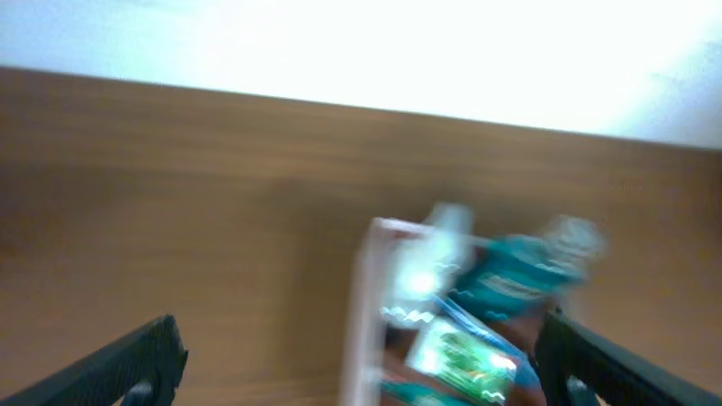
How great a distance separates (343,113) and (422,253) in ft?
1.102

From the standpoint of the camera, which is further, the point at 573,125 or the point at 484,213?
the point at 573,125

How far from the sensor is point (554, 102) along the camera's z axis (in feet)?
1.961

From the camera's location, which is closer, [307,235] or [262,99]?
[307,235]

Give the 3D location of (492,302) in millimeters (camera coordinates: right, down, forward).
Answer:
(137, 104, 385)

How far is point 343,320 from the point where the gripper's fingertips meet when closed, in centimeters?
31.1

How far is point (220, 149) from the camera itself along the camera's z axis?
48.2 cm

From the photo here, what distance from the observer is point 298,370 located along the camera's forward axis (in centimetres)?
35.6

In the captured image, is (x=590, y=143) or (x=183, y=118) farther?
(x=590, y=143)

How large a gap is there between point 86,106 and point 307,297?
386 millimetres

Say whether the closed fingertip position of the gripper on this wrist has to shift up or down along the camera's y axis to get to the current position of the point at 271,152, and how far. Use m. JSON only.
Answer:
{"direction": "up", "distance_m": 0.103}

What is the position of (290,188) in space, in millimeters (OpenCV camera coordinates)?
(-92, -20, 471)

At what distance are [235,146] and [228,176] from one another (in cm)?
5.1

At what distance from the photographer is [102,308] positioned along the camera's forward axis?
0.350 meters

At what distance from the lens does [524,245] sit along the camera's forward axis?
326 millimetres

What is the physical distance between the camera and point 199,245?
40.5 cm

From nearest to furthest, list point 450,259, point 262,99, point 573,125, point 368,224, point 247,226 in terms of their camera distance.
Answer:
1. point 450,259
2. point 247,226
3. point 368,224
4. point 262,99
5. point 573,125

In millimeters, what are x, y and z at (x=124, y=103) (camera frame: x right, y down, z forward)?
(-320, -136, 489)

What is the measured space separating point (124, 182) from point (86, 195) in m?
0.040

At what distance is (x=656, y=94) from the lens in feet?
1.941

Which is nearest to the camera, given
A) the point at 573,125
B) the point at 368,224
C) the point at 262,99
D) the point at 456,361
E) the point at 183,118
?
the point at 456,361

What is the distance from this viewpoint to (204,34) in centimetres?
46.2

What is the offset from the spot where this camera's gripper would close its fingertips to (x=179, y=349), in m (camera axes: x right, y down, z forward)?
(-0.047, 0.005, 0.001)

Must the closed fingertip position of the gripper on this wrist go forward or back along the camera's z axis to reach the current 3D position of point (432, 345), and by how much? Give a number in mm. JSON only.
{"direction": "forward", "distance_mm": 268}

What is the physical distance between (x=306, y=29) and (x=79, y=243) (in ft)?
1.171

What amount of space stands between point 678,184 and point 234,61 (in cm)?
77.2

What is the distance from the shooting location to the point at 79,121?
46.0cm
